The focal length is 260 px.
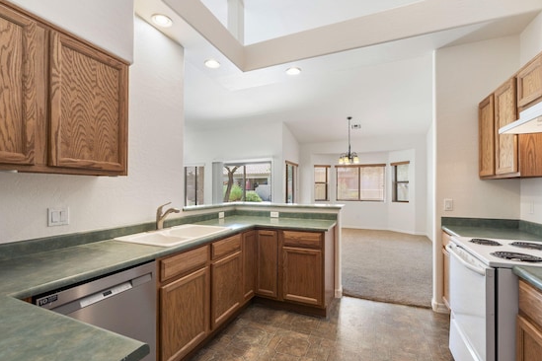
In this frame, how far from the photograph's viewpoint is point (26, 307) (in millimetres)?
846

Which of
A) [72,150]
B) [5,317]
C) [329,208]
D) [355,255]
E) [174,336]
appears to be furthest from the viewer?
[355,255]

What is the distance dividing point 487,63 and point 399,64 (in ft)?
5.03

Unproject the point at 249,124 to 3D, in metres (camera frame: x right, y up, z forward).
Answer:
(-0.55, 1.38, 6.40)

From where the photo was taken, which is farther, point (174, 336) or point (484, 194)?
point (484, 194)

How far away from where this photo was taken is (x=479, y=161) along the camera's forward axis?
8.61 feet

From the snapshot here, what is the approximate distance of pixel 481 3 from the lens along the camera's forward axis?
229cm

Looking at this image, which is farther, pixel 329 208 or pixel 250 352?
pixel 329 208

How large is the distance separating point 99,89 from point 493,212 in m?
3.50

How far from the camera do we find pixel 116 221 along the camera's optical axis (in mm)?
1969

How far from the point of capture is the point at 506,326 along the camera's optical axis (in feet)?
4.45

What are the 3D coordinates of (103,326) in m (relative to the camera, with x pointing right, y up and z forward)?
(-0.84, -0.74, 1.25)

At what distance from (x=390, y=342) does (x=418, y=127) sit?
5727 mm

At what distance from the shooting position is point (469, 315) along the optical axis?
161 cm

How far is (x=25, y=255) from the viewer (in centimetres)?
143

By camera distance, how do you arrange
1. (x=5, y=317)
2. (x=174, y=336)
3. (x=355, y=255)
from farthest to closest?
(x=355, y=255), (x=174, y=336), (x=5, y=317)

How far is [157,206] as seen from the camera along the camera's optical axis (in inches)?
91.7

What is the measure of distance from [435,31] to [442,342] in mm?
2726

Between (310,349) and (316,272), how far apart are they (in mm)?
664

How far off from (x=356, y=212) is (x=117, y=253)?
7.41 m

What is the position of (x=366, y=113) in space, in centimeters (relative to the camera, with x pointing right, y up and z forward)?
(214, 149, 584)

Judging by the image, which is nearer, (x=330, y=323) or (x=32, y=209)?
(x=32, y=209)

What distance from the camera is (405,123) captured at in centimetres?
629
